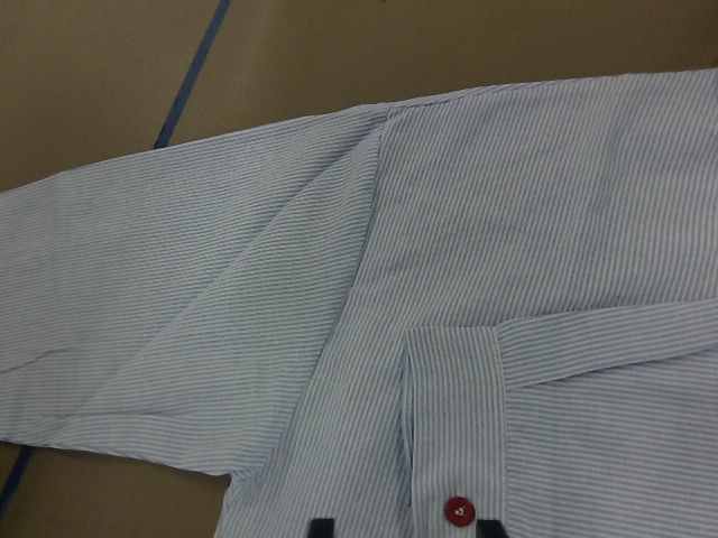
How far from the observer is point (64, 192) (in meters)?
0.358

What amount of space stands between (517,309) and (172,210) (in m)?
0.219

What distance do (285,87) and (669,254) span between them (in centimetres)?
24.4

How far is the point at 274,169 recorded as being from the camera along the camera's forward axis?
31.9cm

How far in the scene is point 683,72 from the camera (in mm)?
274

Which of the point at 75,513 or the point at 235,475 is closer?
the point at 235,475

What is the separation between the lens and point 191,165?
1.108ft

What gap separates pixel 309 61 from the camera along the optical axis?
13.41 inches

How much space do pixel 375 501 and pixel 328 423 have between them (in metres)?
0.044

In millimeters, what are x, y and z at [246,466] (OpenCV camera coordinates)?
(-58, 102, 266)

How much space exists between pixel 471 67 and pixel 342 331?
17.4 cm

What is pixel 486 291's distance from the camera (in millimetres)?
263

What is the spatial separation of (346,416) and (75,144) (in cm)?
28.0

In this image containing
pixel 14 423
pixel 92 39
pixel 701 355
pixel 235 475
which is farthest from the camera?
pixel 92 39

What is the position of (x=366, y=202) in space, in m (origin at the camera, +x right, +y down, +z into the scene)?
(0.003, -0.037, 0.297)

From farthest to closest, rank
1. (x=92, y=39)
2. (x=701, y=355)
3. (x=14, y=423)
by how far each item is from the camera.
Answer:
(x=92, y=39) > (x=14, y=423) > (x=701, y=355)

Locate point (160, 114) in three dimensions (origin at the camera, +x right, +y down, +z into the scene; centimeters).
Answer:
(-13.8, -10.6, 36.0)

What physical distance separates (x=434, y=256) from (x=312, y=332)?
0.078 meters

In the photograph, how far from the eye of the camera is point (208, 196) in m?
0.327

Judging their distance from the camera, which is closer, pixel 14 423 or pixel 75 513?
pixel 75 513

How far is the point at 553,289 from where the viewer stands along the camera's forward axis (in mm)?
254

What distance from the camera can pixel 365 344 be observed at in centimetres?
27.1
